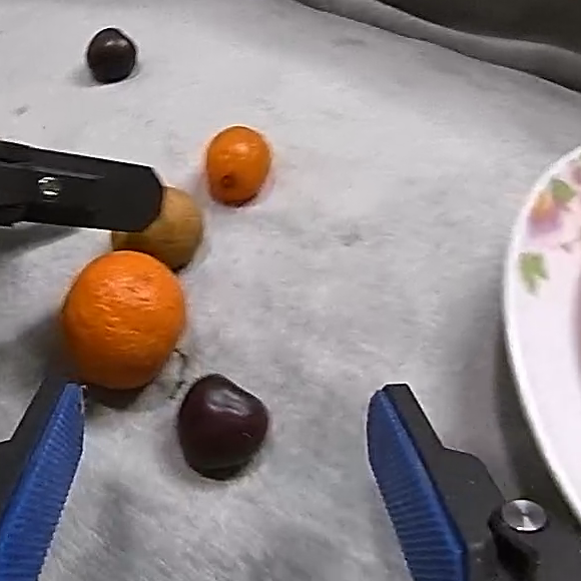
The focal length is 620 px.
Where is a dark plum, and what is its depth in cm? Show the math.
Location: (223, 423)
Edge pixels: (179, 405), (256, 454)
Size in pixels = √((256 - 179)² + (454 - 405)²) = 91 px
Actual size ≈ 2.2 cm
Depth = focal length × actual size / size in pixels = 620 × 2.2 / 91 = 15.0 cm
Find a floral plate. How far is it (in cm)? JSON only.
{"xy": [546, 326], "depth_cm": 14.3}
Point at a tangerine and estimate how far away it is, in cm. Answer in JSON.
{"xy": [123, 318], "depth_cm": 15.1}
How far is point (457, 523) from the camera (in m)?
0.074
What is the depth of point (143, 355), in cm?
15.1
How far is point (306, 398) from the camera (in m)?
0.161
